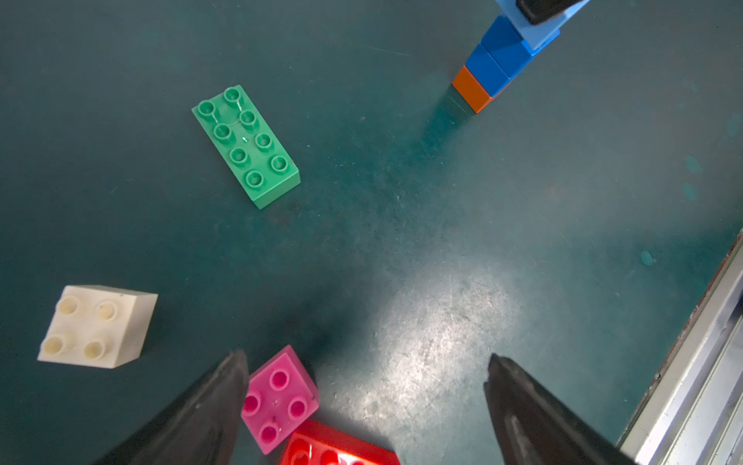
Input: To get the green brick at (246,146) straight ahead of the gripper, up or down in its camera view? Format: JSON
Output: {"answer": "up"}
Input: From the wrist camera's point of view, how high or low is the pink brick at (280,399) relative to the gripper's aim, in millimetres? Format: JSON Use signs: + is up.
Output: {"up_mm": -41}
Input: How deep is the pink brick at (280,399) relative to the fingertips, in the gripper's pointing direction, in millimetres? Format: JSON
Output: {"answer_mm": 17}
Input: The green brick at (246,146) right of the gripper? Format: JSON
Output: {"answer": false}
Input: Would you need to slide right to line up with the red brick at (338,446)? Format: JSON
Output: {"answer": false}
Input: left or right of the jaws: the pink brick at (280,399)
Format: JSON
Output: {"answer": "left"}
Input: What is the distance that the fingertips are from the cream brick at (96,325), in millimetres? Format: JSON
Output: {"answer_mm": 129}
